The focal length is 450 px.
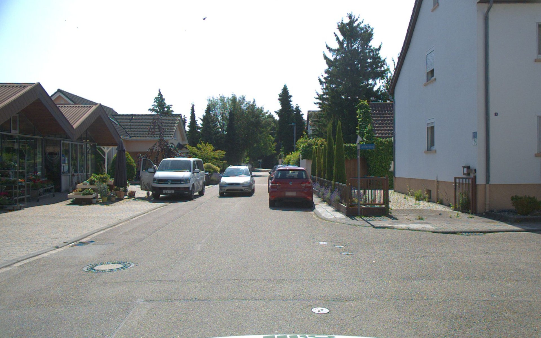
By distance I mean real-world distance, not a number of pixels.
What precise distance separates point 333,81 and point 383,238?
164ft

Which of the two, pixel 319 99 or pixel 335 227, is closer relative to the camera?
pixel 335 227

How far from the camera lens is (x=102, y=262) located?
772 cm

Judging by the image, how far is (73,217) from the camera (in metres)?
14.7

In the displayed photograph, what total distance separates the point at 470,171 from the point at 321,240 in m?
7.43

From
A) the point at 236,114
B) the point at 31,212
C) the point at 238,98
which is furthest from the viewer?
the point at 238,98

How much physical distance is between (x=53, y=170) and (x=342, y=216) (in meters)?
19.4

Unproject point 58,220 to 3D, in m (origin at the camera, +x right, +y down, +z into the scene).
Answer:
(-6.71, 1.59, 14.08)

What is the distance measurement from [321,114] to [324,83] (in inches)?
275

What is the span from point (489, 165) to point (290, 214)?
639cm

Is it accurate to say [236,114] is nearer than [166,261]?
No

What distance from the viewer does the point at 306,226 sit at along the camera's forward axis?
1198 cm

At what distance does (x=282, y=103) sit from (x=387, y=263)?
207 feet

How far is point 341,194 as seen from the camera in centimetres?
1585

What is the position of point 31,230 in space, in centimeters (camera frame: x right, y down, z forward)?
(-637, 161, 1191)

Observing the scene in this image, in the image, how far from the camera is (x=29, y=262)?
793 cm

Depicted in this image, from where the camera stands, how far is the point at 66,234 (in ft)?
37.1

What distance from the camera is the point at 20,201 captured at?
19698 millimetres

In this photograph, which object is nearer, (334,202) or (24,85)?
(334,202)

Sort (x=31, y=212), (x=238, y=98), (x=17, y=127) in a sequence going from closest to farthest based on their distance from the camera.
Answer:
(x=31, y=212), (x=17, y=127), (x=238, y=98)

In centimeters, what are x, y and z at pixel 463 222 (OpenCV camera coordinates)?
(513, 145, 1240)

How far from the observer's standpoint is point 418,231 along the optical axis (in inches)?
433

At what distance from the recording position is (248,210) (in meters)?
15.9
